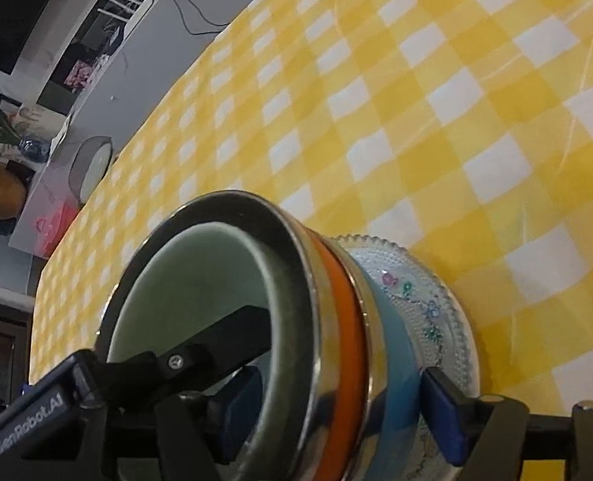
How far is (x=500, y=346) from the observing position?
0.566 feet

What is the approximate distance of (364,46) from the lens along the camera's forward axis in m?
0.307

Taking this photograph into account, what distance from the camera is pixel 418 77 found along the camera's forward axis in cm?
25.9

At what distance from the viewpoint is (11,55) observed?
5.219 feet

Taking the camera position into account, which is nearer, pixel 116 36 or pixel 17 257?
pixel 116 36

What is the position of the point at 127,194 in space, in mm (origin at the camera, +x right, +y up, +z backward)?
(-220, 62, -557)

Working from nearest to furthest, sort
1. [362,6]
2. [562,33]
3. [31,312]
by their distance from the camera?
[562,33]
[362,6]
[31,312]

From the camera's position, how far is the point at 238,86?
42.6 cm

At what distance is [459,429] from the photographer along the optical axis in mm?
89

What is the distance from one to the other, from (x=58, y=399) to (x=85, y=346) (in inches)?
16.72

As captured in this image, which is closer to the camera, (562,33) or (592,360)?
(592,360)

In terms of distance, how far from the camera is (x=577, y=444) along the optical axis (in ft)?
0.207

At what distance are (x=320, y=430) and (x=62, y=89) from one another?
231.2 cm

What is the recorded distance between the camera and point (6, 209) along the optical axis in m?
2.156

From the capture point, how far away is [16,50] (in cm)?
158.2

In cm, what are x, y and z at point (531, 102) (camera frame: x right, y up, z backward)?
(11.6, 7.2, -19.7)

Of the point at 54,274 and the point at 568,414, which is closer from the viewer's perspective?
the point at 568,414

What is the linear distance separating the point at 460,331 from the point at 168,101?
514 mm

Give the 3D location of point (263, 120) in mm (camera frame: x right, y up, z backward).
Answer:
(-28, 100, -368)

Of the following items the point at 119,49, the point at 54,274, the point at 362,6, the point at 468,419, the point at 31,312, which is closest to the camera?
the point at 468,419

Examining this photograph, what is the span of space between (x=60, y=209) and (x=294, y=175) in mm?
2108

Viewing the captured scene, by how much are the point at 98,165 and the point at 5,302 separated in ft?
4.944

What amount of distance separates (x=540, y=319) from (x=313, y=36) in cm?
30.1
